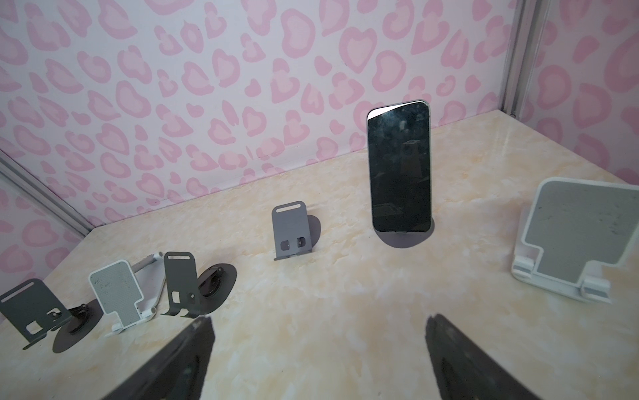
[request] What lateral offset separates the grey phone stand at column 194, row 293 from the gripper's fingertips, in metres?
[reply] 0.168 metres left
[request] What is the forward (approach-axis) distance from the jaw tips to the grey phone stand at column 194, row 293, in metres?
[reply] 0.163 metres
